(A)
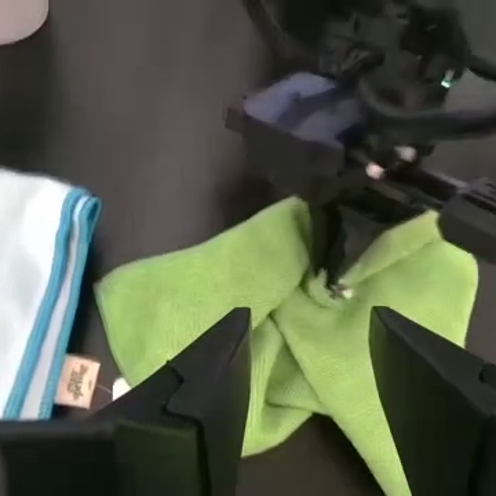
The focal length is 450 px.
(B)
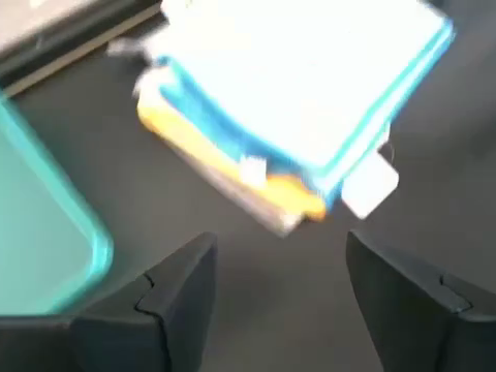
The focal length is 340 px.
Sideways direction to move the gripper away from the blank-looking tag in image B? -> Left
